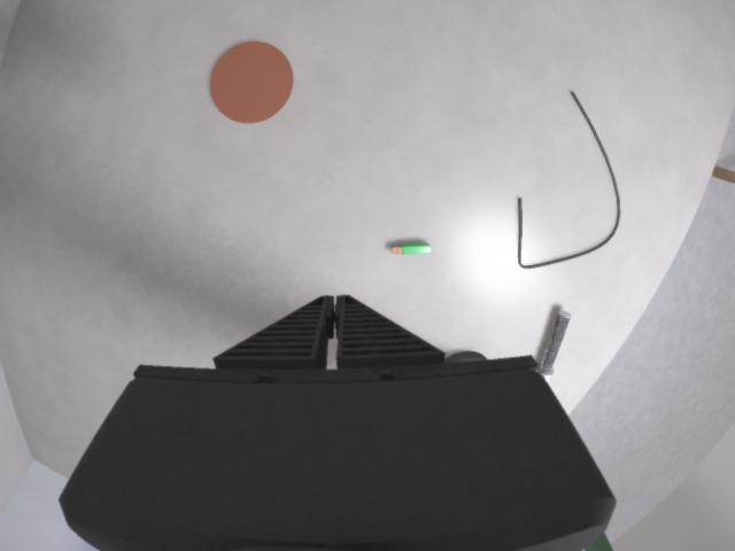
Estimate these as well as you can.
est. distance the coaster at 252,82 to the plug at 411,248:
9.8 in
camera range to the coaster at 252,82:
12.4 in
point 679,339 to the bolt at 554,346 dist:
69.3 in
larger camera distance the bolt at 554,346 or the plug at 411,248:
the bolt
